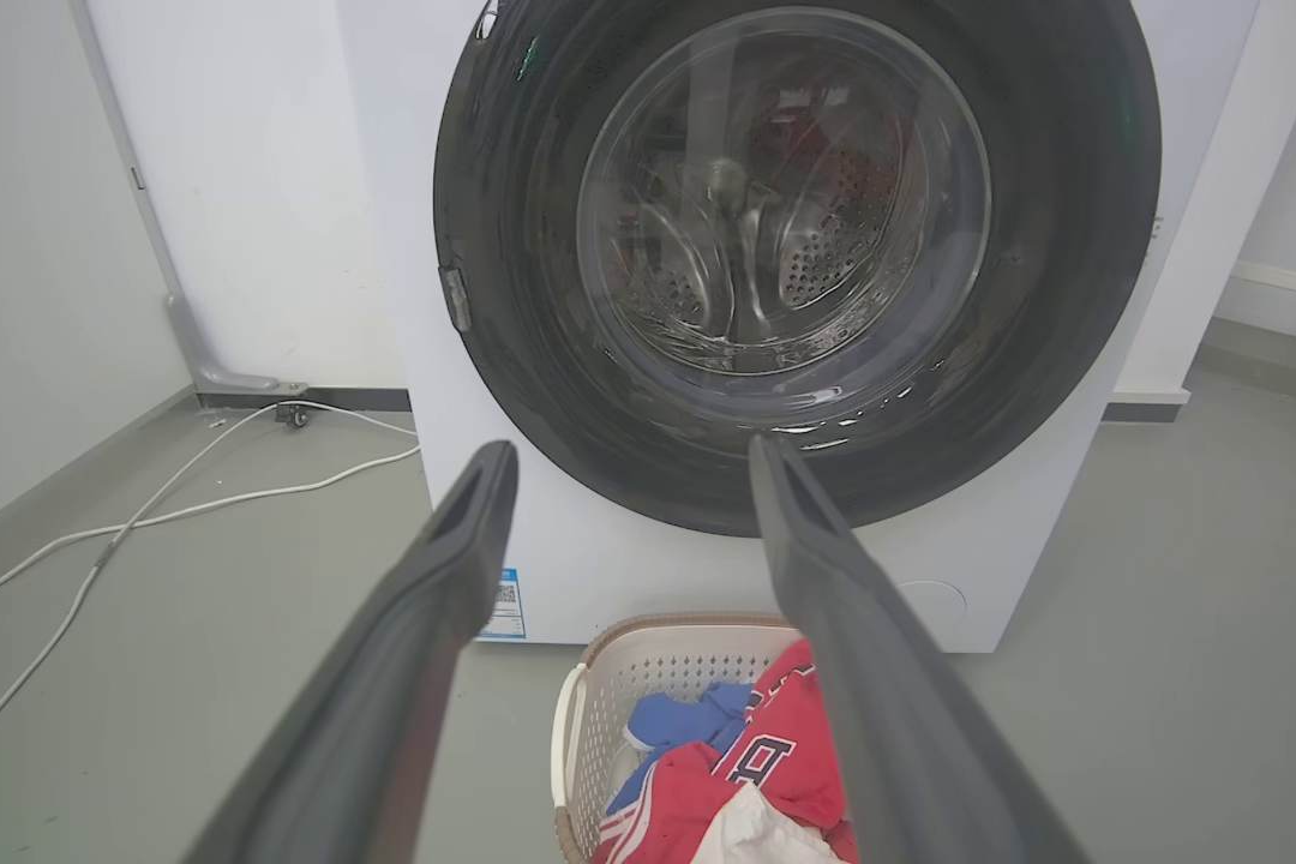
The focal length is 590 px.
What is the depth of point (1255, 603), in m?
0.751
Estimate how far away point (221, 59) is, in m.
0.882
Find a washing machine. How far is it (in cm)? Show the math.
Location: (763, 217)
Edge pixels: (397, 325), (1135, 325)
Size in pixels = 1135 - 397 = 738 px
True size ≈ 59.6 cm
Distance from the camera = focal length · true size / size in pixels = 590 · 59.6 / 738 = 47.6 cm
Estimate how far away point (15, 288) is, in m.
0.785
